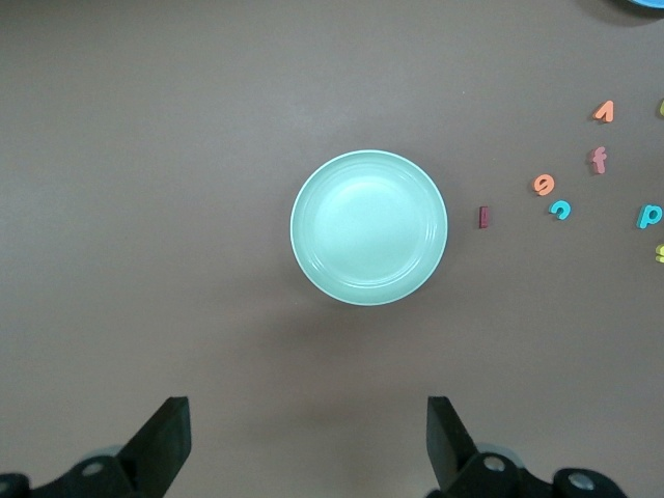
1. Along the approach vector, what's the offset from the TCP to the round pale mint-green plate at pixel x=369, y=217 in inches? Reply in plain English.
Close to 14.4in.
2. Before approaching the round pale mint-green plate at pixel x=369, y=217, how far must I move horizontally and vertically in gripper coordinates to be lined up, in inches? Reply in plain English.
The alignment correction needed for the round pale mint-green plate at pixel x=369, y=217 in gripper coordinates is 2.1in to the right and 3.0in up.
